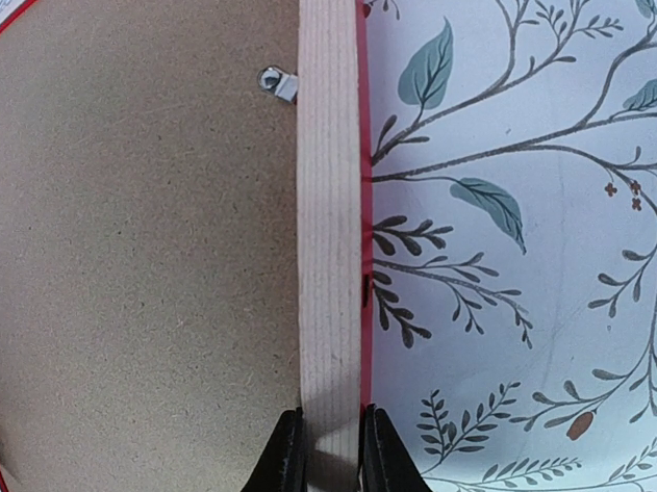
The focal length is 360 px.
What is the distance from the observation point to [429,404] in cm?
9.7

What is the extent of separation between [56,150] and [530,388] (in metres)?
0.216

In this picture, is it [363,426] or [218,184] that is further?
[218,184]

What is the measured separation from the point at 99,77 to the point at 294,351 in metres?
0.146

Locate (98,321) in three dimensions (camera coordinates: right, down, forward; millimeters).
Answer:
(-98, 32, 127)

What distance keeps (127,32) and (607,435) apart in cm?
24.8

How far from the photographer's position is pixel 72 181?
0.129 meters

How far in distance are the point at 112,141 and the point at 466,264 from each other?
0.139 metres

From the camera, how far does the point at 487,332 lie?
9.3 cm

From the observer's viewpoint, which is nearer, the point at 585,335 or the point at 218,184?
the point at 585,335

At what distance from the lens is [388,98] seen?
9.8 cm

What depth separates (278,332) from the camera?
0.109 metres

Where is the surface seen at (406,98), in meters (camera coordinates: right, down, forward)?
(0.023, -0.044, 0.097)

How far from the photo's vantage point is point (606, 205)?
3.23 inches

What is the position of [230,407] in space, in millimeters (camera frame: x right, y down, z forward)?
(-35, 57, 114)

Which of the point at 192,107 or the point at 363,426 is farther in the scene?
the point at 192,107

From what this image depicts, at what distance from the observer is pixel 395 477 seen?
6.0cm

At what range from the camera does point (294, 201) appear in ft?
0.352

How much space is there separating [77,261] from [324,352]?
117 millimetres

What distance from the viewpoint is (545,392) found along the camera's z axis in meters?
0.088

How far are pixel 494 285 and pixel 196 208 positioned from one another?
97 millimetres
